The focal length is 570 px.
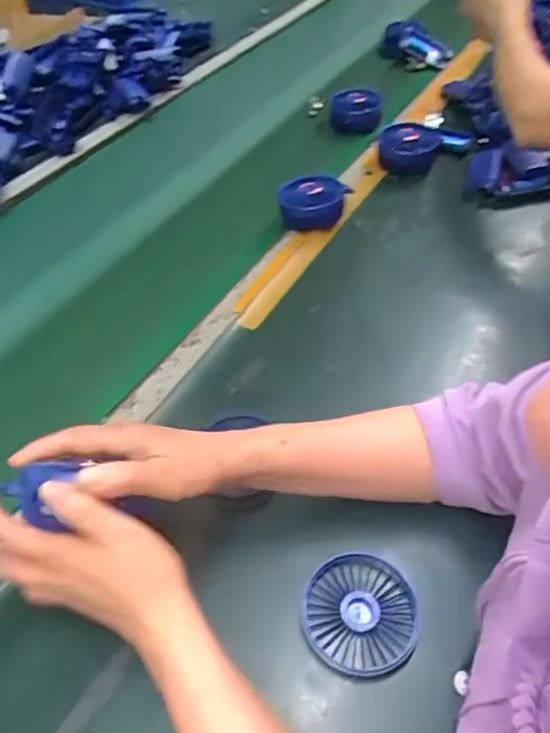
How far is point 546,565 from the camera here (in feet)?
0.811

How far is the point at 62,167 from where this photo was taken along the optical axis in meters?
0.889

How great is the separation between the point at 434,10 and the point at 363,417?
3.502ft

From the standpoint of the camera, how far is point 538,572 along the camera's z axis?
0.249 meters

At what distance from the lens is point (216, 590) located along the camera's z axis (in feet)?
1.542

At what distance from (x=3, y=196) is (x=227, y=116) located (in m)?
0.472

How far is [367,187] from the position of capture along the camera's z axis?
85.9cm

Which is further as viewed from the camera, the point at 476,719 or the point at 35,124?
the point at 35,124

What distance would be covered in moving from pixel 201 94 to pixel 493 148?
1.815 feet

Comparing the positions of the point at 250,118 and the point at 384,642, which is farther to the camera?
the point at 250,118

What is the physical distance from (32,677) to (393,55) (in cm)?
113.2

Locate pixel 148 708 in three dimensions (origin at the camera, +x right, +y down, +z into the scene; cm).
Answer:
(-8.8, 23.9, 40.1)

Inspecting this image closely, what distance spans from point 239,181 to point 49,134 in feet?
1.104

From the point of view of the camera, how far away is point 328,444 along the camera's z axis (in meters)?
0.446

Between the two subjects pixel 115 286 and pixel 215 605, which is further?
pixel 115 286

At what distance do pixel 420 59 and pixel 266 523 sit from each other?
3.232 feet

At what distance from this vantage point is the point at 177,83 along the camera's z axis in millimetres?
1067

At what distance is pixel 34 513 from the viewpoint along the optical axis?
1.258ft

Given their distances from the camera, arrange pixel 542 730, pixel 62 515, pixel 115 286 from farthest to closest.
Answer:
pixel 115 286 > pixel 62 515 > pixel 542 730

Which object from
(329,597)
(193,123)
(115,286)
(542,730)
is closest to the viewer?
(542,730)

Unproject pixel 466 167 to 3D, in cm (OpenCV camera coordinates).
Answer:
(27.2, -28.3, 81.7)

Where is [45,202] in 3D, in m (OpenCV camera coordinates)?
(-0.350, -0.251, 0.877)

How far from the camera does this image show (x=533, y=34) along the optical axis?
1008 millimetres
